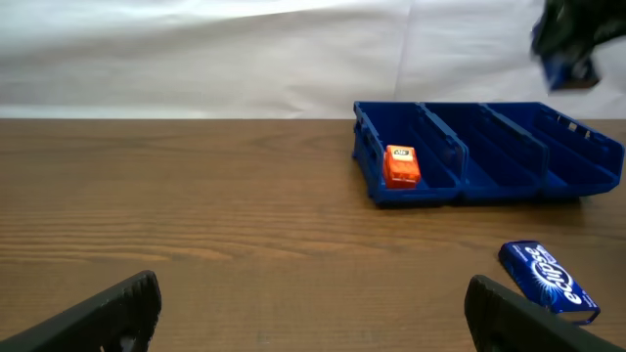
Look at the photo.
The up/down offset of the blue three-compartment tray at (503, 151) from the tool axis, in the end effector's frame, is 8.5 centimeters down.
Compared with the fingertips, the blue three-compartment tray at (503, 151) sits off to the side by 24.4 centimeters to the right.
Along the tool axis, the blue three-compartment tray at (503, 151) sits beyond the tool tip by 34.1 centimeters.
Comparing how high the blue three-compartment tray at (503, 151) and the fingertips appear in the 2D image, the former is higher.
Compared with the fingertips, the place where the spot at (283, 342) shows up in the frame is lower.
